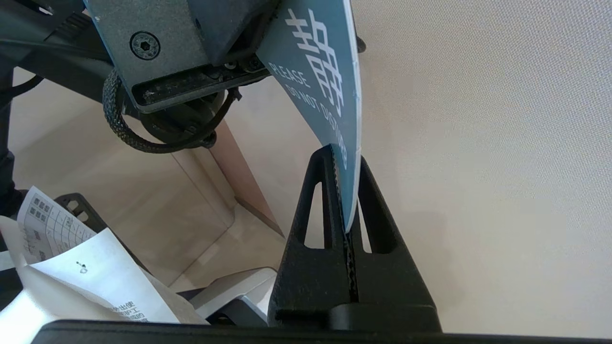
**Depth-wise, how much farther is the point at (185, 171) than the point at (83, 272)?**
~0.684 m

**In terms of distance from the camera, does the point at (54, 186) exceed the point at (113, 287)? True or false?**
true

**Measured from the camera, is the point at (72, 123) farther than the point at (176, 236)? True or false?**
false

